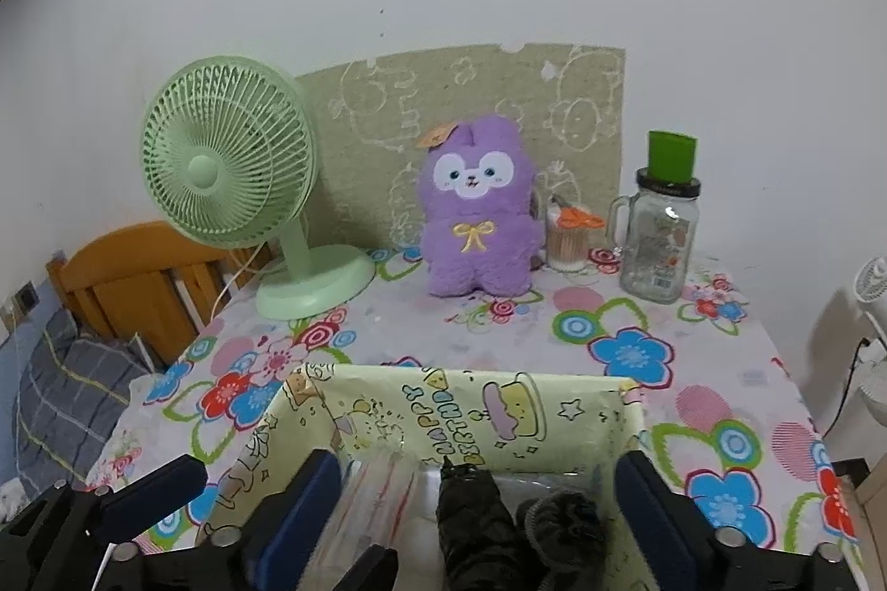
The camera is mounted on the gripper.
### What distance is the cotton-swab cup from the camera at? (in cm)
44.6

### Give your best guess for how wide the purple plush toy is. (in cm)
12.4

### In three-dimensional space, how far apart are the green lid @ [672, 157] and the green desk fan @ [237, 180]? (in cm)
41.6

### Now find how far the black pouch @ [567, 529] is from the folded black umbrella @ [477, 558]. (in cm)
4.3

